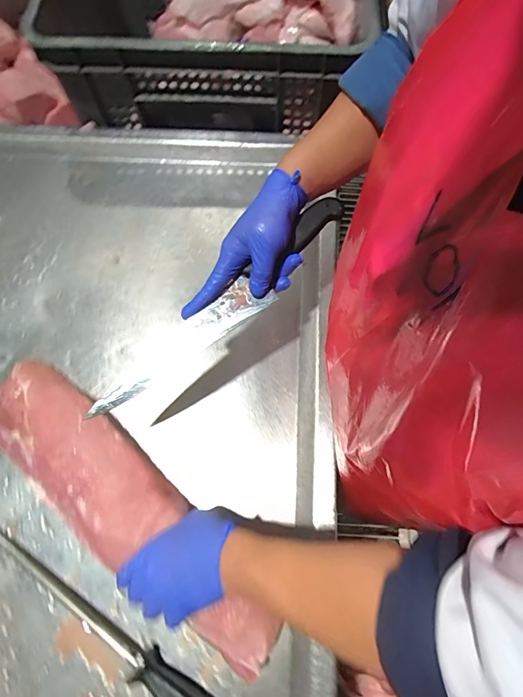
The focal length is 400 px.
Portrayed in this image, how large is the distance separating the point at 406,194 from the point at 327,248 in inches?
12.30

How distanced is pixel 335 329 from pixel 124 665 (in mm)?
458

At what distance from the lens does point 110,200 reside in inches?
26.27

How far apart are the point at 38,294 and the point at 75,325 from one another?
3.23 inches

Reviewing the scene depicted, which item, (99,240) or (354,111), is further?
(99,240)

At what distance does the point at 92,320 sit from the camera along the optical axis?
0.624m

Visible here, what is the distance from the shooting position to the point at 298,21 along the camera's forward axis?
0.646 m

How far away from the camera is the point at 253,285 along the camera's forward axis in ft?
1.434

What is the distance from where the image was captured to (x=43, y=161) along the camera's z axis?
2.259ft

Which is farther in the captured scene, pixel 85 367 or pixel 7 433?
pixel 85 367

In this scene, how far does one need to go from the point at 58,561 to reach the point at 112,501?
13.1 centimetres

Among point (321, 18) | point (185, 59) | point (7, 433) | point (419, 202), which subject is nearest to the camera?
point (419, 202)

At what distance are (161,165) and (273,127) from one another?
0.663 feet

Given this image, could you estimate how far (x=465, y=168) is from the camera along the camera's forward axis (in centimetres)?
22.9

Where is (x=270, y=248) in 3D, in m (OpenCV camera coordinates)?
(0.010, -0.103, 0.414)

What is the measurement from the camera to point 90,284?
63.7 cm

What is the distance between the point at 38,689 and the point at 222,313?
19.37 inches

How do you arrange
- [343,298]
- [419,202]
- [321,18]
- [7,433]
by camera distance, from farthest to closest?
[321,18] > [7,433] > [343,298] > [419,202]

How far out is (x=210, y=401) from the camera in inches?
22.88

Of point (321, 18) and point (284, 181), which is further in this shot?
point (321, 18)

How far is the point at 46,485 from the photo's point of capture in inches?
20.03

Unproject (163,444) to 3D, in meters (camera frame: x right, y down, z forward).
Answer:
(-0.138, 0.135, 0.574)

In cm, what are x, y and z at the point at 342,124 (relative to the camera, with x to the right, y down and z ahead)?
(8.4, -23.2, 41.3)
